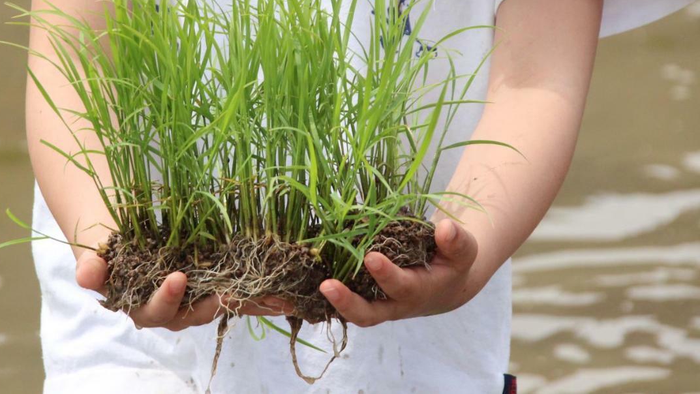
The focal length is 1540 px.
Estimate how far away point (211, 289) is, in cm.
87.4
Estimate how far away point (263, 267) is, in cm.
86.4
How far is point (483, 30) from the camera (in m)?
1.096
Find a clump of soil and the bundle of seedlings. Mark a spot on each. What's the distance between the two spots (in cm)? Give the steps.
Clump of soil: pixel (255, 274), depth ≈ 86.3 cm
Bundle of seedlings: pixel (256, 134), depth ≈ 90.2 cm
Gap in the image plane ≈ 7.8 cm
Depth gap = 90.2 - 86.3 = 3.9 cm
Total distance = √(gap in the image plane² + depth gap²) = √(7.8² + 3.9²) = 8.7 cm
